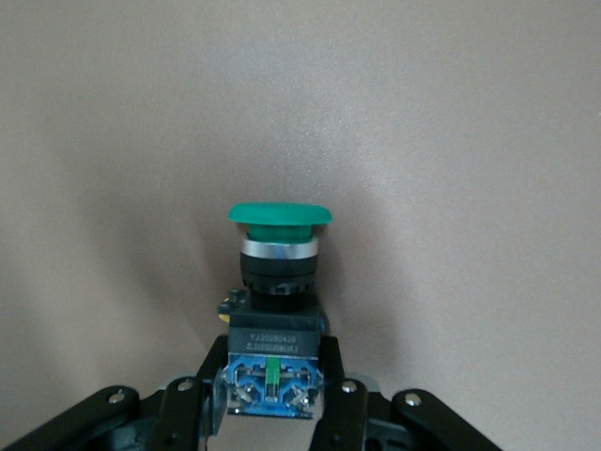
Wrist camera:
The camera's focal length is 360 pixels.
**What's the as-the-crow-flies distance from the point at (195, 411) to the button near (278, 282) (cm)? No need to be exact.**
5 centimetres

**Quick one: depth of the button near (278, 282) (cm)? No need to be exact.**
12 centimetres

**camera to the point at (105, 118) distance pls
I need it in cm. No need to be exact.**
15 centimetres

**Does the point at (531, 295) lie beyond 8 centimetres of the camera?**
yes

**dist the point at (254, 206) to the point at (428, 235) (cm)? No need to be exact.**
7 centimetres

**The point at (428, 235) — depth (cm)? No need to be exact.**
15 centimetres

